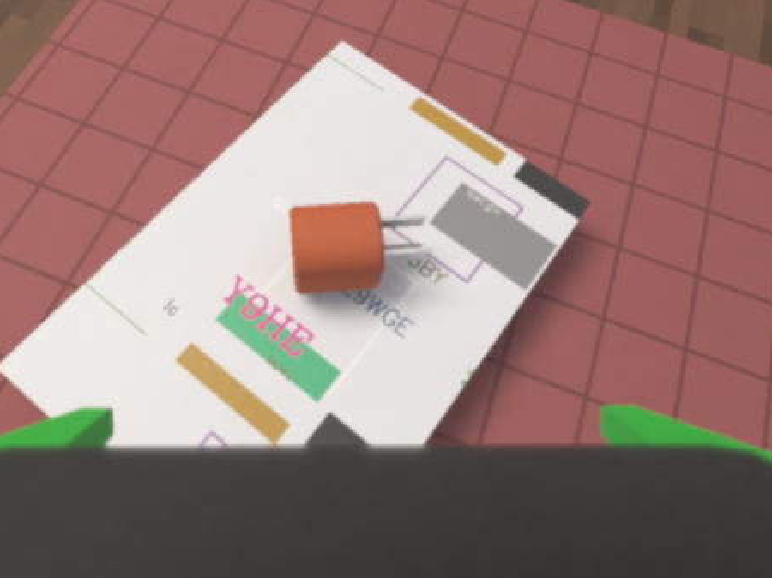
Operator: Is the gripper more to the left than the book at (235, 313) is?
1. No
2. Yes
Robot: 1
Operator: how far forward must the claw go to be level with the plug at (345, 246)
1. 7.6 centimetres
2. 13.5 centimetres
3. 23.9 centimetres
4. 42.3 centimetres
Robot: 1
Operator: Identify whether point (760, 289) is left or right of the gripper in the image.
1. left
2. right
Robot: 2
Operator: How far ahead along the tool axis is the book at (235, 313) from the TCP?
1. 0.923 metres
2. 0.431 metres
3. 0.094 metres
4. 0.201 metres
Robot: 3
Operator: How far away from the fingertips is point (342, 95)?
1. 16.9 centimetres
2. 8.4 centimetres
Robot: 1
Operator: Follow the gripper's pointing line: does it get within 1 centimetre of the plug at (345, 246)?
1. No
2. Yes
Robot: 1
